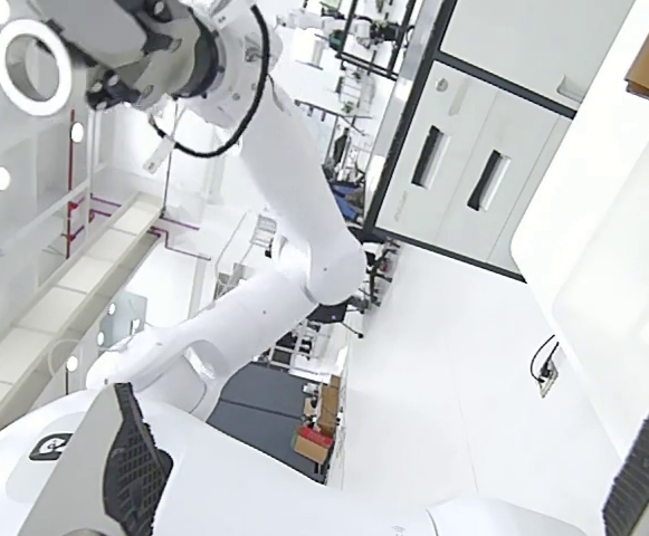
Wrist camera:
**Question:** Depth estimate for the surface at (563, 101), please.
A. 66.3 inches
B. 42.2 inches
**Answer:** B.

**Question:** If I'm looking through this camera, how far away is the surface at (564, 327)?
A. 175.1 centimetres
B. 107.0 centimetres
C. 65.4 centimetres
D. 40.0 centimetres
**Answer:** C.

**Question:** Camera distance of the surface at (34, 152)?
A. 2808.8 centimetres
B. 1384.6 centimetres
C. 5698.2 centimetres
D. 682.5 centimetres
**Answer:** D.

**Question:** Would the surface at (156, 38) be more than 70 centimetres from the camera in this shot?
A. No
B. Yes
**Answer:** A.

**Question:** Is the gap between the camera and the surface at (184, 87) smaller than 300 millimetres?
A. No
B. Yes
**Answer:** A.

